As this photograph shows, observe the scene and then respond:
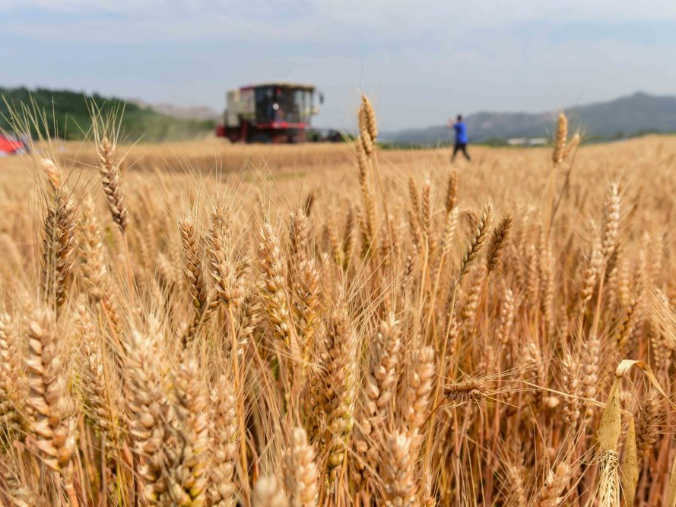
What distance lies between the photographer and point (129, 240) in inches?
120

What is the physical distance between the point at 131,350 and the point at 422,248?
125cm

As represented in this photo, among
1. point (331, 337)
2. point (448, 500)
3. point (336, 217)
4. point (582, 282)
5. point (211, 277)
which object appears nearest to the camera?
point (331, 337)

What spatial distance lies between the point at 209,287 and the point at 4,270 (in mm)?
1961

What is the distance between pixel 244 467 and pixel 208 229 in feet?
1.92

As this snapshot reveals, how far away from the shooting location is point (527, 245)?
2066 mm

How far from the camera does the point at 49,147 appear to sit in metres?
1.38

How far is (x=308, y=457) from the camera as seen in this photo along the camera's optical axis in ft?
2.36

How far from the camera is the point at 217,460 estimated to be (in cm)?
85

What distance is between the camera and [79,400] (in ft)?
3.71

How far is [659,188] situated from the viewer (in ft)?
17.1

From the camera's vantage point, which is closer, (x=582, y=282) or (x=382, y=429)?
(x=382, y=429)

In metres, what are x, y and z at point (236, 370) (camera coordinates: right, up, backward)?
(-0.22, -0.26, -0.99)

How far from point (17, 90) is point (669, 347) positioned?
4171 cm

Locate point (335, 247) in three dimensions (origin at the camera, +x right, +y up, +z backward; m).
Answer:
(-0.01, 0.03, -2.05)

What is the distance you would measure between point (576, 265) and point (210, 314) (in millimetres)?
2347

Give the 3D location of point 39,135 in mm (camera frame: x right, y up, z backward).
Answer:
(-806, 319, -1234)

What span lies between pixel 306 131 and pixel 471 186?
22503 millimetres

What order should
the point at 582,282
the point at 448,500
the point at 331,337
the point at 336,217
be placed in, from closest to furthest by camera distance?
the point at 331,337, the point at 448,500, the point at 582,282, the point at 336,217

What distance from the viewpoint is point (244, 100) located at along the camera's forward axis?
25.7 metres

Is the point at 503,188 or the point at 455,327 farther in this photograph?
the point at 503,188

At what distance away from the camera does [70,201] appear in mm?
1172

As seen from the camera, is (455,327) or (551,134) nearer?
(455,327)
